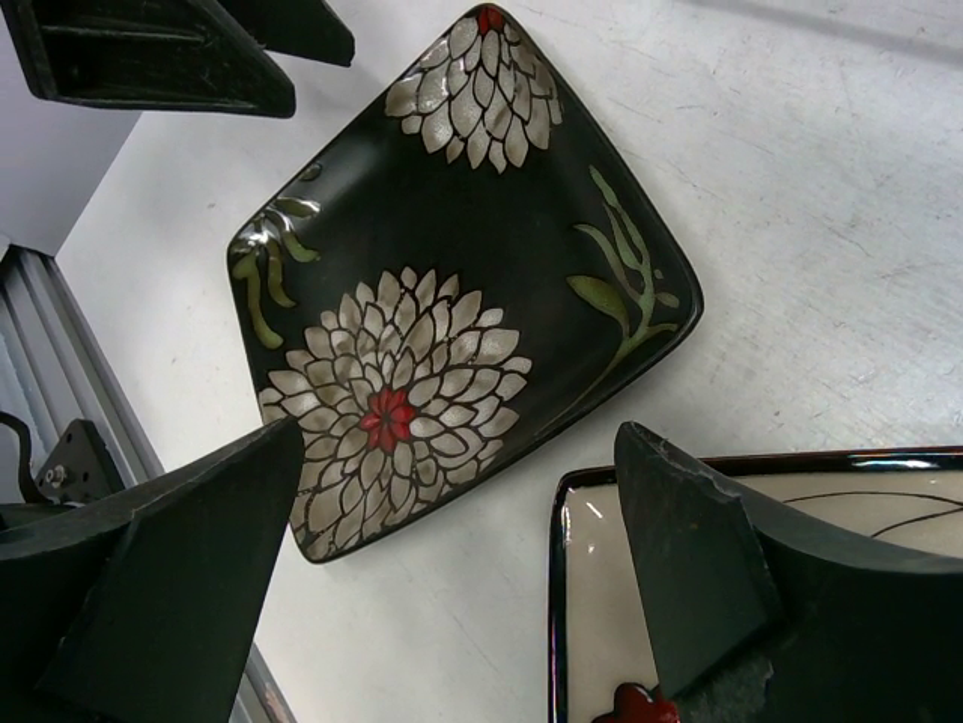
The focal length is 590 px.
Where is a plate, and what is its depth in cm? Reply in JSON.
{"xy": [467, 271], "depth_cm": 26.0}
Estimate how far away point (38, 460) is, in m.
0.436
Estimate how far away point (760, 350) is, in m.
0.201
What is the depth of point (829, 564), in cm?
6.2
